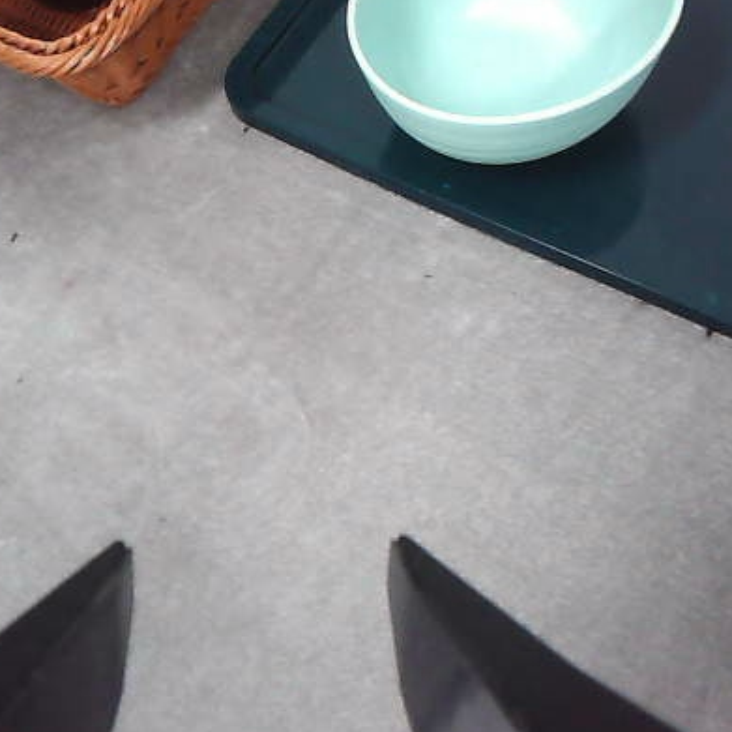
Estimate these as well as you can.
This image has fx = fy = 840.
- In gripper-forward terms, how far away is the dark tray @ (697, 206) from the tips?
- Around 8.5 inches to go.
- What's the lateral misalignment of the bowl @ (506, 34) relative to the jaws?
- It comes to 4.3 inches to the right.
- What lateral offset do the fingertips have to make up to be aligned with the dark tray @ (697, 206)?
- 6.5 inches to the right or so.
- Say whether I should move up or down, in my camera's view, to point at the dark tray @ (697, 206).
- Go up.
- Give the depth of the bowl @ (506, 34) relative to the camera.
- Close to 14.7 inches.
